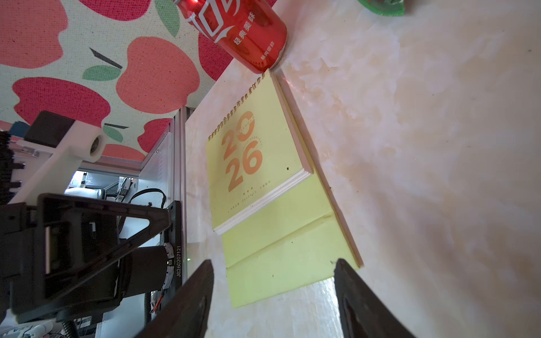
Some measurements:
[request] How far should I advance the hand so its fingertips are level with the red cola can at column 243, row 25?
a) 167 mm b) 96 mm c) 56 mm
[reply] a
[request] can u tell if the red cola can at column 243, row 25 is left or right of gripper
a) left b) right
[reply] a
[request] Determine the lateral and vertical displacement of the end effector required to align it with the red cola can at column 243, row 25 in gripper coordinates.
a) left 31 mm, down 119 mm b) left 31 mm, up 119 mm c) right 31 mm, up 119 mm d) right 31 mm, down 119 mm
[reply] b
